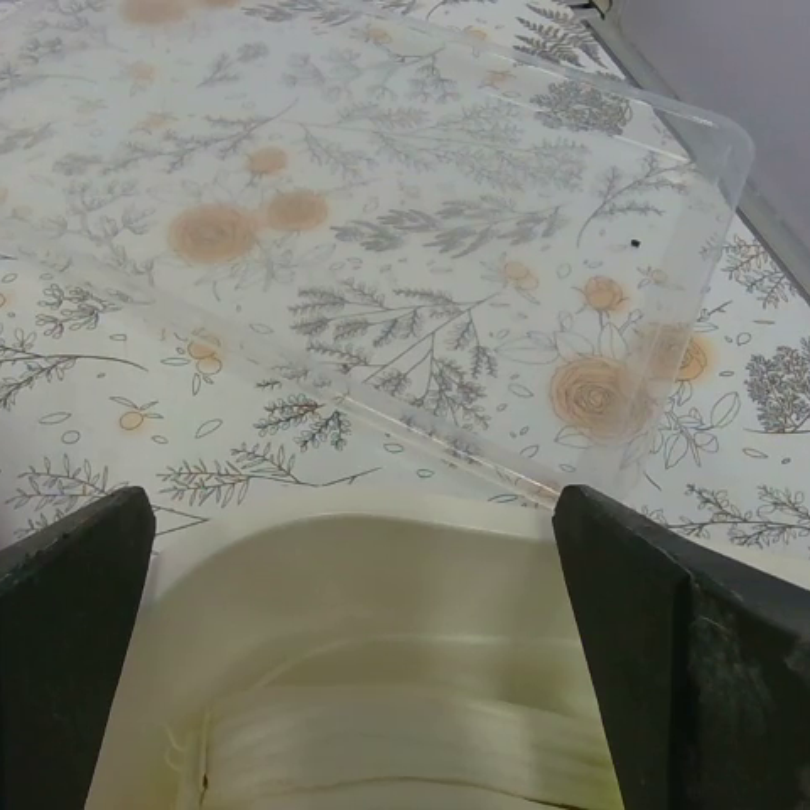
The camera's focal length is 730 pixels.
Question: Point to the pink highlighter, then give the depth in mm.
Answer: Not in view.

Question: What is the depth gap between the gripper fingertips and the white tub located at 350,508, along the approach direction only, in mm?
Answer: 8 millimeters.

